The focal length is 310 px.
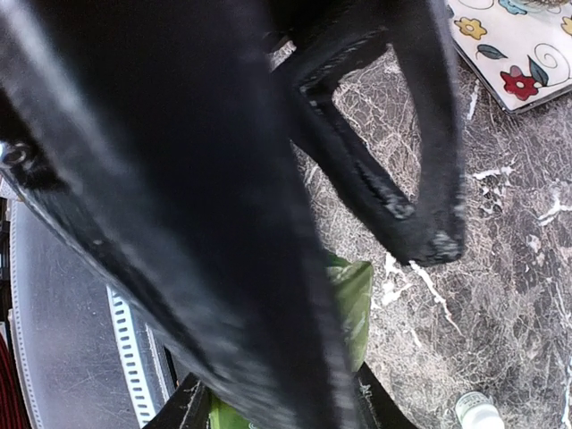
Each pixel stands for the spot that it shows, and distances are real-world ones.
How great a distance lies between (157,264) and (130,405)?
0.398 meters

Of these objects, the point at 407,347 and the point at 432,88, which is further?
the point at 407,347

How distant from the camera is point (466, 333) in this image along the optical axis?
20.3 centimetres

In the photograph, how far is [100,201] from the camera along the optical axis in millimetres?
29

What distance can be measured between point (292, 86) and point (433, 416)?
0.267 m

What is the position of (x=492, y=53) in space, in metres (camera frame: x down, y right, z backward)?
(-0.158, 0.209, -0.220)

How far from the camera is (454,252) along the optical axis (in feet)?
0.208

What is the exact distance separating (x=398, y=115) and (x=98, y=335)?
0.438 metres

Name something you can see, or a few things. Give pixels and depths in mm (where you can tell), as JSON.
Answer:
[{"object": "flowered tile", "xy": [518, 49], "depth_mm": 209}, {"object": "containers", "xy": [353, 295]}]

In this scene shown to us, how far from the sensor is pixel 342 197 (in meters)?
0.082

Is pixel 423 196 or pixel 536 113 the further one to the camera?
pixel 536 113

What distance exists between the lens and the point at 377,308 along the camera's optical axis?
23.4cm

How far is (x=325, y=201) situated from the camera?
26.8 cm

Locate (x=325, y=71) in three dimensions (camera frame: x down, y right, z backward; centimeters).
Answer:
(-3.8, 1.3, -7.4)

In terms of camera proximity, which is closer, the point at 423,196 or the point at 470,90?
the point at 423,196

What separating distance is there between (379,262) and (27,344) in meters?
0.634

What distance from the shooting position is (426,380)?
0.206 meters

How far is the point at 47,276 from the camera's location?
0.413 meters
